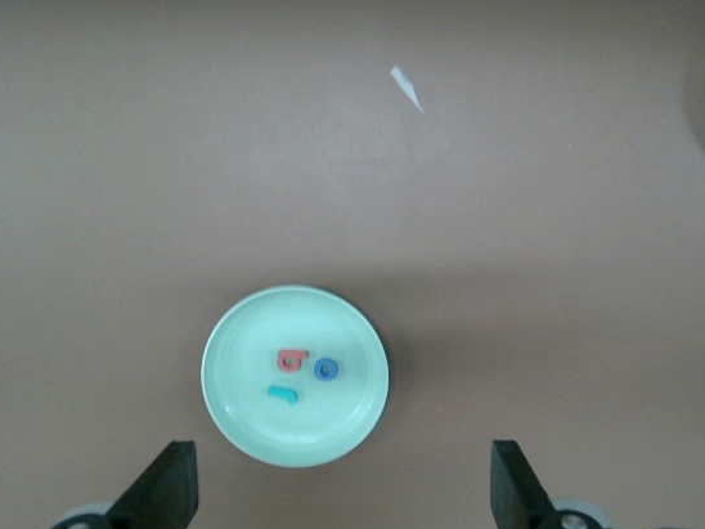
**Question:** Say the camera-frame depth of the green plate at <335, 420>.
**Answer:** About 55.3 cm.

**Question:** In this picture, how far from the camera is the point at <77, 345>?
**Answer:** About 56.2 cm.

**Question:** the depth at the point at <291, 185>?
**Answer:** About 53.2 cm.

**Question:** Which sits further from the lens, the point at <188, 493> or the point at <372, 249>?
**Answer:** The point at <372, 249>.

